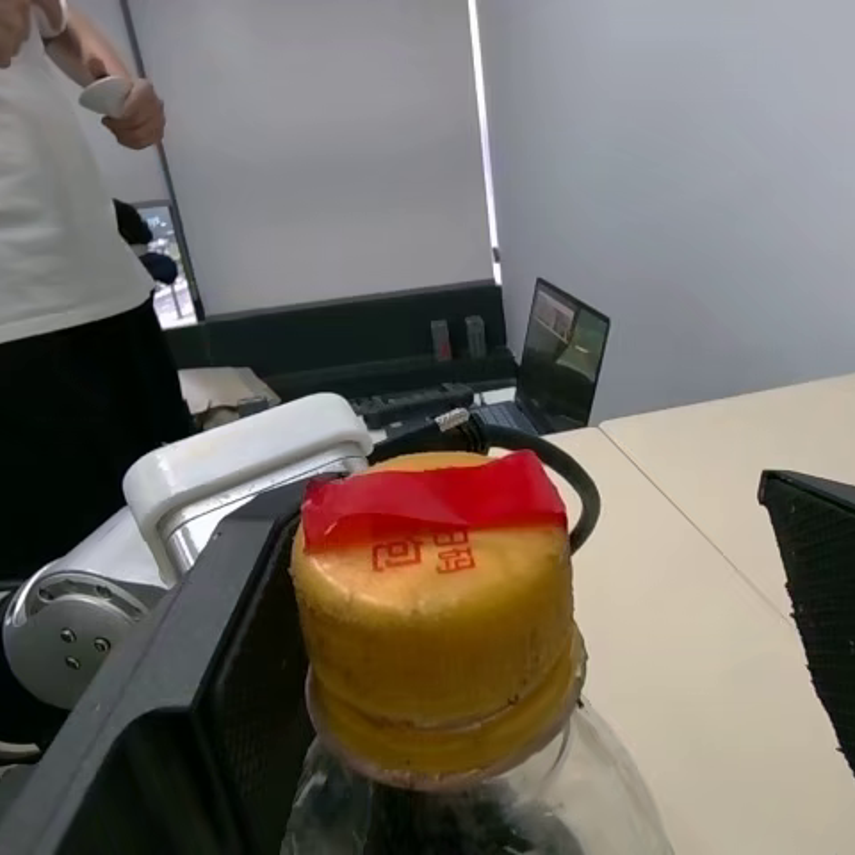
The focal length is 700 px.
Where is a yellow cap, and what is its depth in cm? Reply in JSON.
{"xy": [446, 672], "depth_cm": 6.7}
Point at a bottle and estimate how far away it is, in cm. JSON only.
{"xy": [462, 743], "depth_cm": 7.5}
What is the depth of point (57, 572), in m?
0.24
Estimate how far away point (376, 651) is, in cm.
6.6
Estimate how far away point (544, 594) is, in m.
0.07
